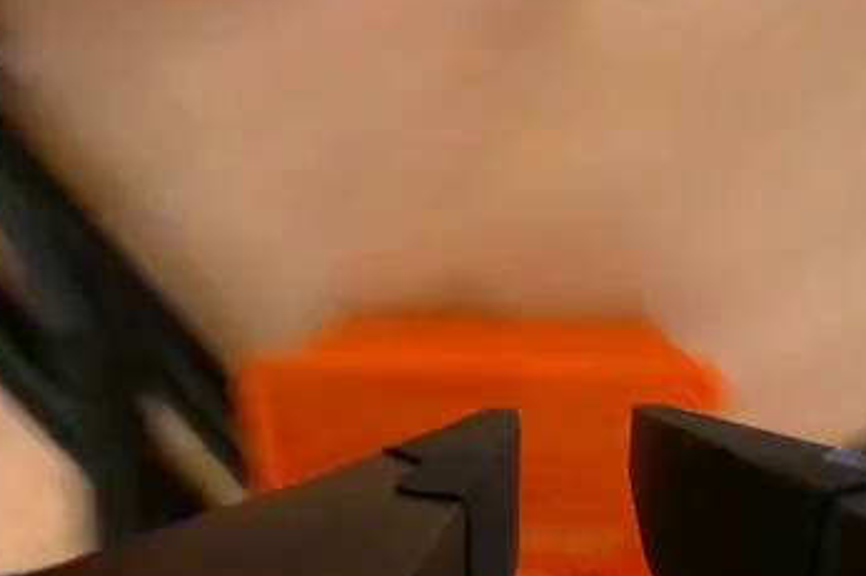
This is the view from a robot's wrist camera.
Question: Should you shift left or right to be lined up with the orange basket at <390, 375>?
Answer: left

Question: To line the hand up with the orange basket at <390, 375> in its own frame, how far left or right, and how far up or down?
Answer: left 4.0 cm; down 4.7 cm

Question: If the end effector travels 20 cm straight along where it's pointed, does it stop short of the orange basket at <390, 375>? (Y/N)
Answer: N

